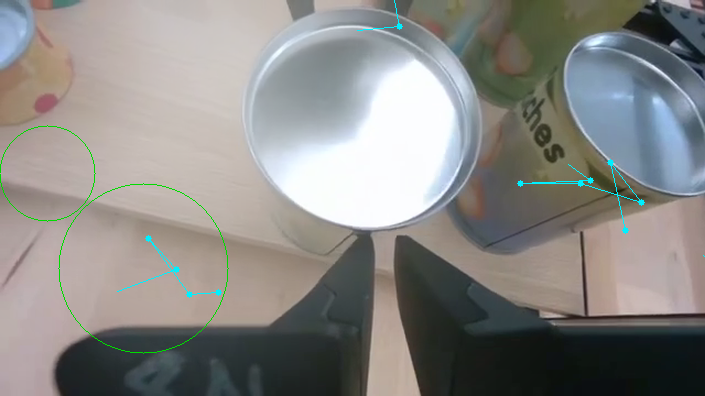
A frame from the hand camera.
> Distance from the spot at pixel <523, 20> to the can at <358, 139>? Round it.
Around 6 inches.
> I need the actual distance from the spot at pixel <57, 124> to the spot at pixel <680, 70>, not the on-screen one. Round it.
Looks like 11 inches.
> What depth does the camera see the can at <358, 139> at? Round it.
Roughly 4 inches.
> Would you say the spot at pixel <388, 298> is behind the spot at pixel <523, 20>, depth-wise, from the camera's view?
Yes
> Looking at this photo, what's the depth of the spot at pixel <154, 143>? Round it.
Estimated at 7 inches.
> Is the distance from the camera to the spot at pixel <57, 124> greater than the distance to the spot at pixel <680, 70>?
Yes
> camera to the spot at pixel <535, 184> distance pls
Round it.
Depth: 6 inches.
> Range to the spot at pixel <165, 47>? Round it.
8 inches.
